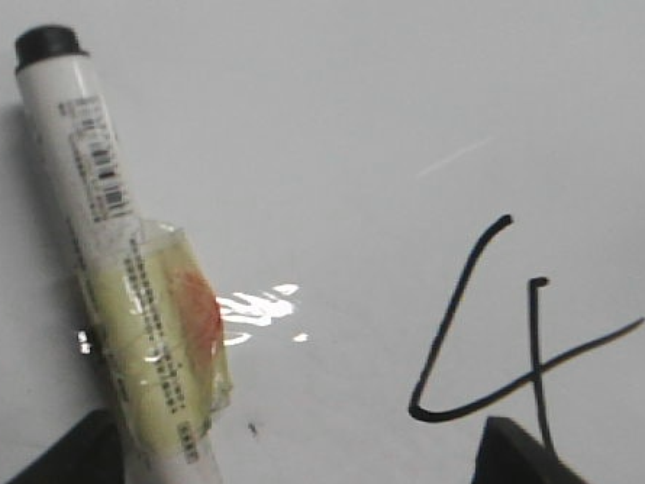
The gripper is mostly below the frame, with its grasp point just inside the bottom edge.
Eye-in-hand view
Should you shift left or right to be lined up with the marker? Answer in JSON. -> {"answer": "left"}
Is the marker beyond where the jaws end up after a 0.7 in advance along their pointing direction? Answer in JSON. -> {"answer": true}
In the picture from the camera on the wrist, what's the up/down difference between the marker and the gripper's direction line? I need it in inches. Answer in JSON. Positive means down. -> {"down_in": -0.3}
